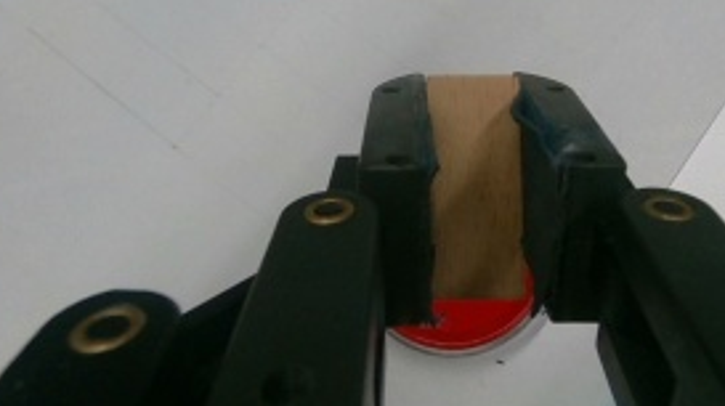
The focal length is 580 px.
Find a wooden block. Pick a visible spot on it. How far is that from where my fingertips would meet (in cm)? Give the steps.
Where the fingertips would meet: at (464, 137), depth: about 10.8 cm
Wooden block: at (474, 189), depth: about 9.1 cm
Ahead = object depth - fingertip depth = 9.1 - 10.8 = -1.7 cm
Right of the fingertips: about 0.1 cm
Down from the fingertips: about 0.9 cm
Total distance = sqrt(ahead^2 + right^2 + down^2) = sqrt((-1.7)^2 + 0.1^2 + 0.9^2) = 1.9 cm
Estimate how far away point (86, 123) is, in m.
0.262
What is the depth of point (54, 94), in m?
0.268
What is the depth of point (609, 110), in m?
0.244
